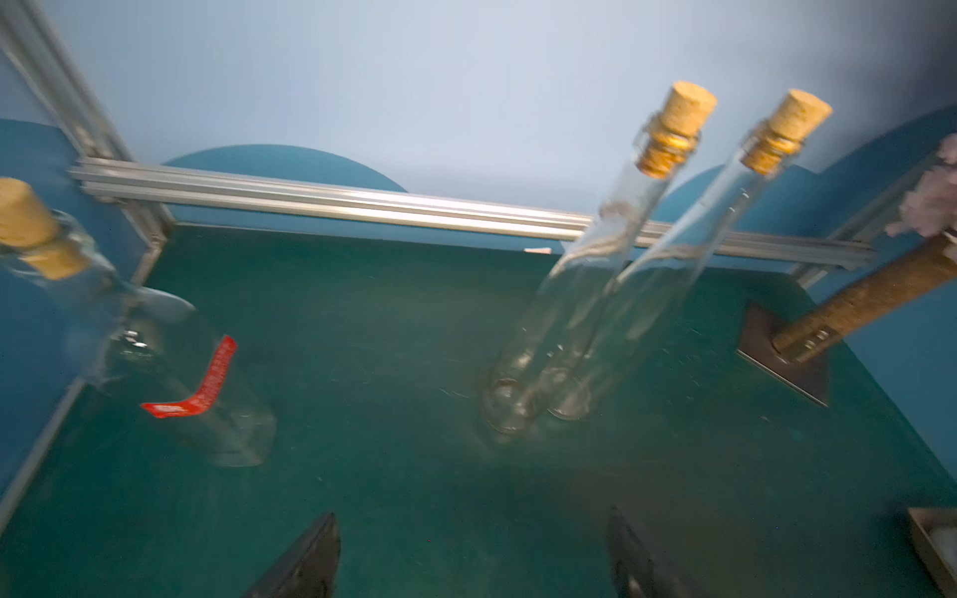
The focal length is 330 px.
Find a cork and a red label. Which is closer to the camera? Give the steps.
Cork: pixel (676, 125), depth ~ 16.2 cm
Red label: pixel (201, 401), depth ~ 22.6 cm
Depths: 16.2 < 22.6
Closer to the camera: cork
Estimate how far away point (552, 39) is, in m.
0.380
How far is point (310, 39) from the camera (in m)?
0.358
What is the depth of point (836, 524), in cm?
42.1
